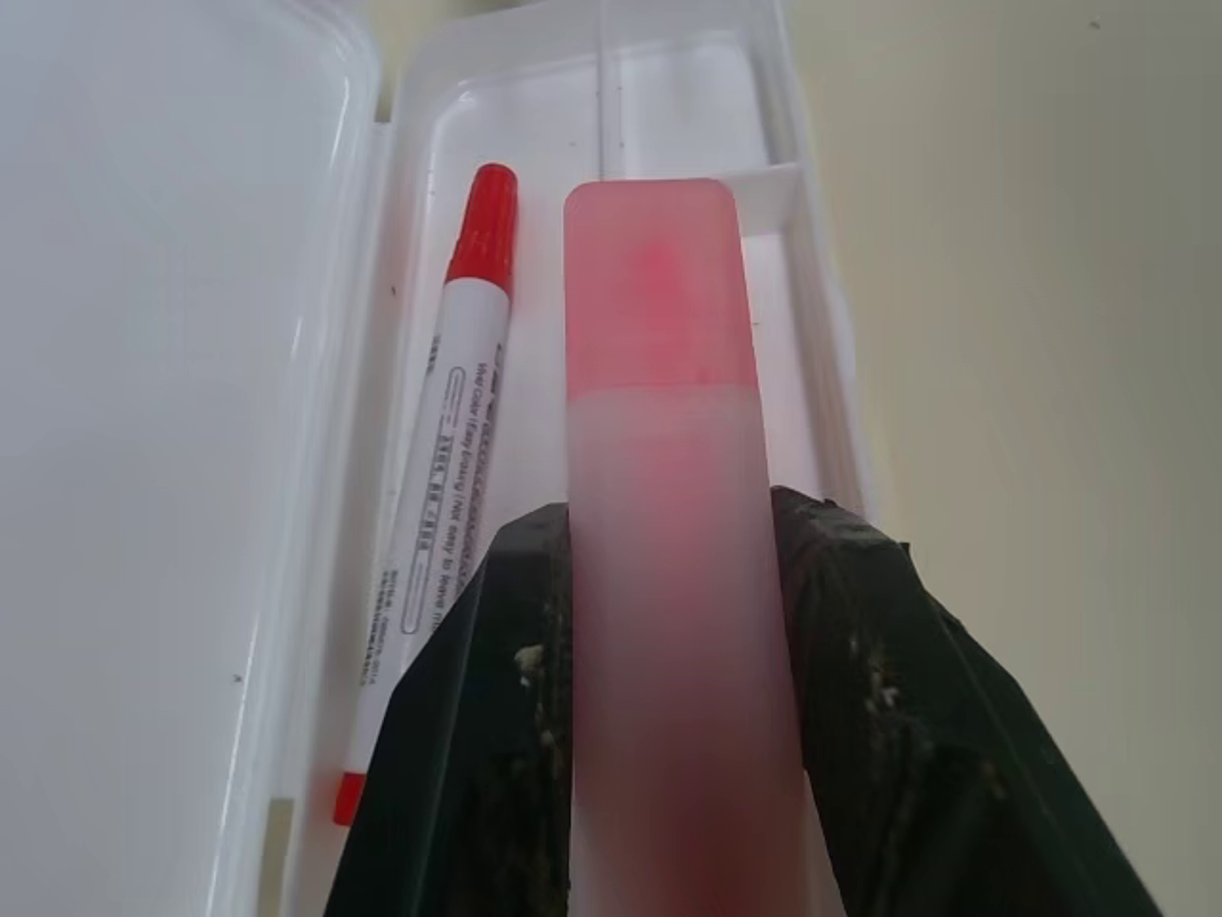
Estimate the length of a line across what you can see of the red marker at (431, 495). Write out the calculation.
True size ~ 1.4 cm
Opposite edges: (401, 489), (480, 506)
Apparent size = sqrt((480 - 401)**2 + (506 - 489)**2) = 81 px
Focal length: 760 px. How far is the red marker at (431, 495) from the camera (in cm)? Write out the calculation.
Depth = focal length * true size / apparent size = 760 * 1.4 / 81 = 13.1 cm
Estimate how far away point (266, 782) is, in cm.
11.3
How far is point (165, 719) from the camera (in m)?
0.11
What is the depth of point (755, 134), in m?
0.16
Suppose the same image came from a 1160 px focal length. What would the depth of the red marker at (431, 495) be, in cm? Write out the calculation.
Depth = focal length * true size / apparent size = 1160 * 1.4 / 81 = 20.0 cm
